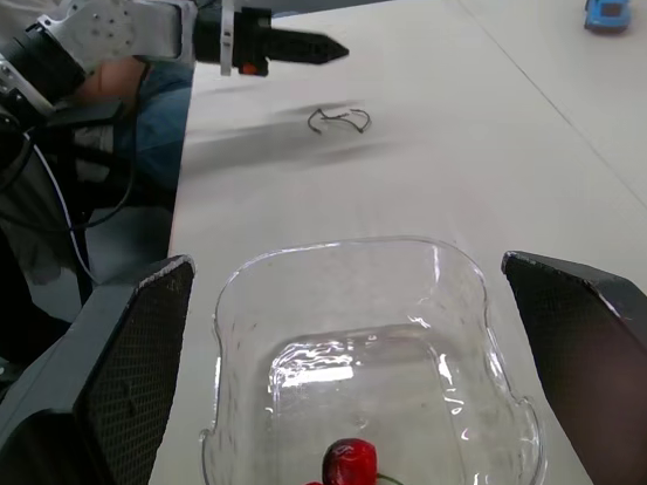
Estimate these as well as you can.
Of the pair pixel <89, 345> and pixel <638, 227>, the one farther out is pixel <638, 227>.
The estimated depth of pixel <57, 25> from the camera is 14.5 in.
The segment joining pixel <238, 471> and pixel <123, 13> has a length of 14.8 in.
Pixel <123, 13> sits 15.3 in from the camera.
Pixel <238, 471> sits 10.5 in from the camera.
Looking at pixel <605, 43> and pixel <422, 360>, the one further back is pixel <605, 43>.
